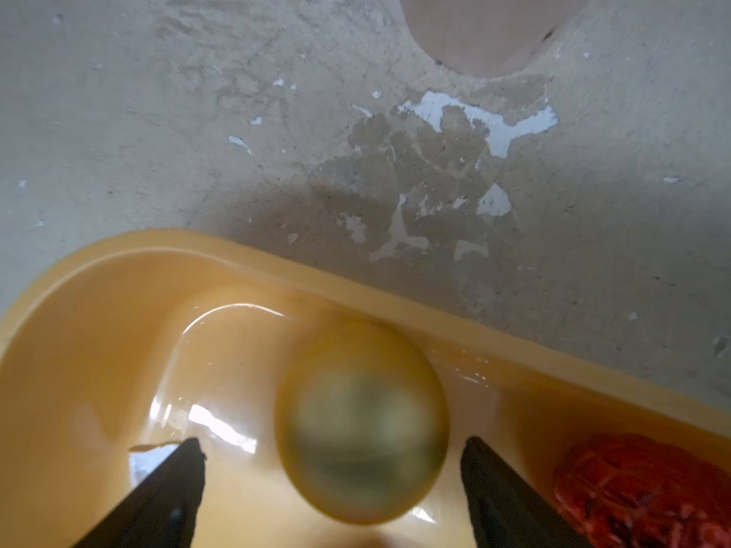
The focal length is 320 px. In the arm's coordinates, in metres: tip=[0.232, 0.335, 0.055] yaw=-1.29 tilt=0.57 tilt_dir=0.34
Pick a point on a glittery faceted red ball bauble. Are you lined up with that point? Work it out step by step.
Glittery faceted red ball bauble: pixel (644, 494)
Going straight down, the gripper lands at: (333, 457)
Gap right in the picture ≈ 0.092 m
Gap up in the picture ≈ -0.009 m
Picture right, in the arm's axes = (cos(yaw), sin(yaw)) = (cos(-1.29), sin(-1.29)) = (0.277, -0.961)
Picture up, in the arm's axes = (-sin(yaw), cos(yaw)) = (0.961, 0.277)
Move = gap right * picture right + gap up * picture up = 0.092 * (0.277, -0.961) + (-0.009) * (0.961, 0.277) = (0.017, -0.091) m
Target = tip + move = (0.232, 0.335) + (0.017, -0.091) = (0.249, 0.244) m
Distance to move = sqrt(0.017^2 + (-0.091)^2) = 0.093 m
Lined up (within 0.02 m)? 0.093 >= 0.02, so no
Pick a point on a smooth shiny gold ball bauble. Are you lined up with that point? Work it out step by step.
Smooth shiny gold ball bauble: pixel (362, 420)
Going straight down, the gripper lands at: (333, 457)
Gap right in the picture ≈ 0.009 m
Gap up in the picture ≈ 0.012 m
Picture right, in the arm's axes = (cos(yaw), sin(yaw)) = (cos(-1.29), sin(-1.29)) = (0.277, -0.961)
Picture up, in the arm's axes = (-sin(yaw), cos(yaw)) = (0.961, 0.277)
Move = gap right * picture right + gap up * picture up = 0.009 * (0.277, -0.961) + 0.012 * (0.961, 0.277) = (0.014, -0.005) m
Target = tip + move = (0.232, 0.335) + (0.014, -0.005) = (0.246, 0.330) m
Distance to move = sqrt(0.014^2 + (-0.005)^2) = 0.015 m
Lined up (within 0.02 m)? 0.015 < 0.02, so yes
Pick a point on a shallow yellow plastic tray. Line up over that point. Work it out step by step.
Shallow yellow plastic tray: pixel (27, 313)
Going straight down, the gripper lands at: (333, 457)
Gap right in the picture ≈ -0.076 m
Gap up in the picture ≈ 0.040 m
Picture right, in the arm's axes = (cos(yaw), sin(yaw)) = (cos(-1.29), sin(-1.29)) = (0.277, -0.961)
Picture up, in the arm's axes = (-sin(yaw), cos(yaw)) = (0.961, 0.277)
Move = gap right * picture right + gap up * picture up = -0.076 * (0.277, -0.961) + 0.040 * (0.961, 0.277) = (0.017, 0.084) m
Target = tip + move = (0.232, 0.335) + (0.017, 0.084) = (0.249, 0.419) m
Distance to move = sqrt(0.017^2 + 0.084^2) = 0.086 m
Lined up to begin with (within 0.02 m)? 0.086 >= 0.02, so no
